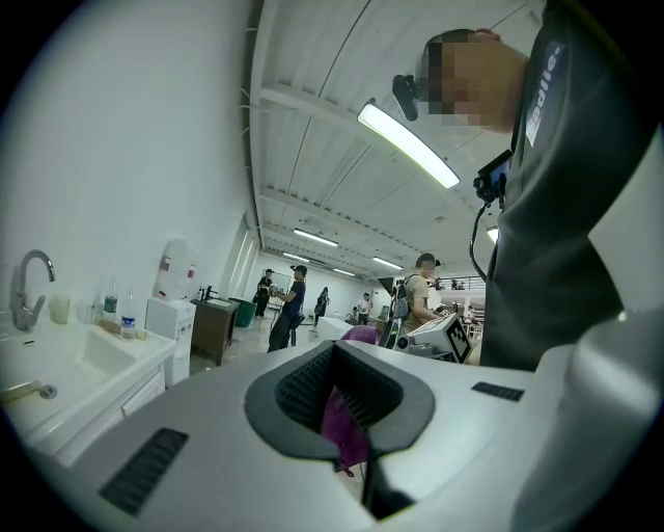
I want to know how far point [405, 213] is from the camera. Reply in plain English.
2.76 m.
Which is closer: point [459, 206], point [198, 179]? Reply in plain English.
Should be point [198, 179].
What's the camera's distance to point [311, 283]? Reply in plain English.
5.24 m from the camera.
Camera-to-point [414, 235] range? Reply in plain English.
Maybe 3.46 m.
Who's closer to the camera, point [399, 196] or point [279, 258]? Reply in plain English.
point [399, 196]
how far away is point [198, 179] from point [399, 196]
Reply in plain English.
Roughly 2.69 m.
